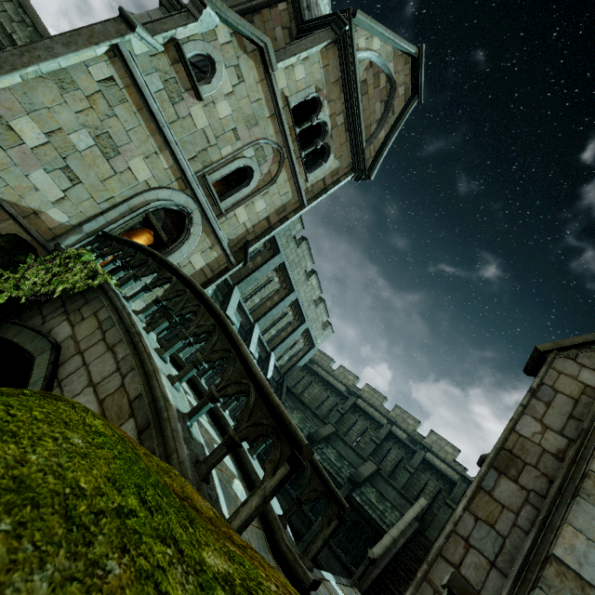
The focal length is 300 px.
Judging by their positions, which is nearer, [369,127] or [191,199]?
[191,199]

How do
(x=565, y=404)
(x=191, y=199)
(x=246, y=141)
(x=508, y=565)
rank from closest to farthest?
(x=508, y=565) → (x=565, y=404) → (x=191, y=199) → (x=246, y=141)

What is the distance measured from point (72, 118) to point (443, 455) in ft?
85.5

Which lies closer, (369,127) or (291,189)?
(291,189)

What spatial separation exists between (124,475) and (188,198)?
35.1 feet

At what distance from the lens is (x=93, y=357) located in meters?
4.76

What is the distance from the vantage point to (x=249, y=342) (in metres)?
17.5

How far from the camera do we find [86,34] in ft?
23.7

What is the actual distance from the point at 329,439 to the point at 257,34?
857 inches

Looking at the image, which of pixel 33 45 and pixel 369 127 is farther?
pixel 369 127

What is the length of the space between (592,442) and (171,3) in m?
15.3

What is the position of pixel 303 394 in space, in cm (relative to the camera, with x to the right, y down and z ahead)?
(55, 886, 2714)

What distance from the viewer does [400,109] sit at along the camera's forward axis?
15.6 m

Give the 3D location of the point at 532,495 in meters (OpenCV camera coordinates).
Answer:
(3.52, 2.96, 4.46)

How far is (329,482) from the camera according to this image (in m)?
5.47

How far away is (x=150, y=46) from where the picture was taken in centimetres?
812

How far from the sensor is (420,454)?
21.3 m

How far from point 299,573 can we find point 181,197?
33.6 feet

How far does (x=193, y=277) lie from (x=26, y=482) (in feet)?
38.3

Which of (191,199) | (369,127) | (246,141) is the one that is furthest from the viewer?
(369,127)

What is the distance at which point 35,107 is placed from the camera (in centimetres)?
712

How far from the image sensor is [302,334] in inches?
887

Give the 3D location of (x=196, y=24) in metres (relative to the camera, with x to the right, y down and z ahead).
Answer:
(-2.91, -7.88, 8.59)
